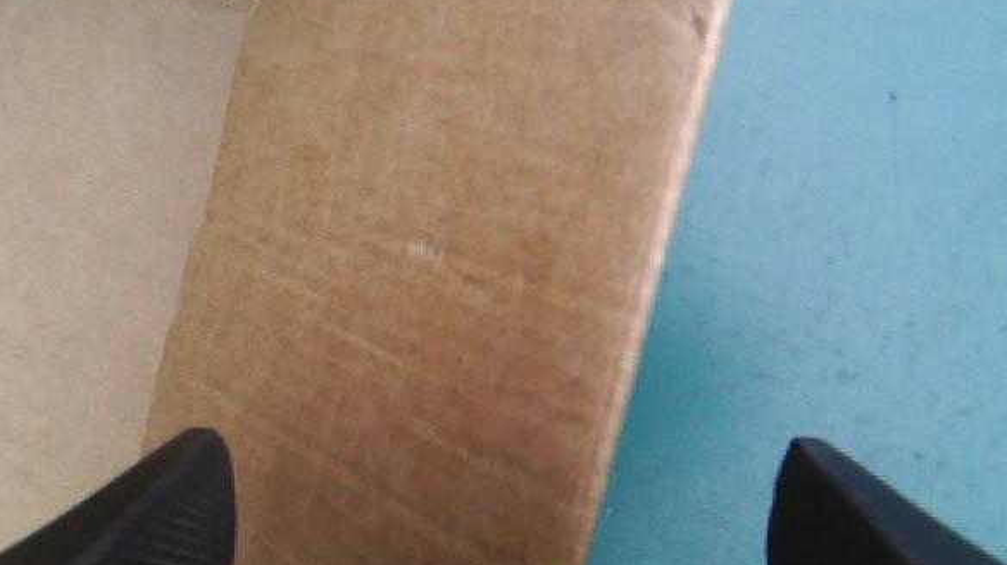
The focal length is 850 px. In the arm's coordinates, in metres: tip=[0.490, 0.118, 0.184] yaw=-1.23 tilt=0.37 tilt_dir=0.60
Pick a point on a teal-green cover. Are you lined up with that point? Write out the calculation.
Teal-green cover: pixel (876, 207)
Going straight down, the gripper lands at: (504, 493)
Offset right in the image ≈ 0.083 m
Offset up in the image ≈ 0.049 m
Image right, in the arm's axes = (cos(yaw), sin(yaw)) = (cos(-1.23), sin(-1.23)) = (0.334, -0.942)
Image up, in the arm's axes = (-sin(yaw), cos(yaw)) = (0.942, 0.334)
Move = offset right · image right + offset up · image up = 0.083 · (0.334, -0.942) + 0.049 · (0.942, 0.334) = (0.074, -0.062) m
Target = tip + move = (0.490, 0.118) + (0.074, -0.062) = (0.564, 0.056) m
Length of the move = √(0.074² + (-0.062)²) = 0.097 m
Lined up (within 0.02 m)? 0.097 ≥ 0.02, so no
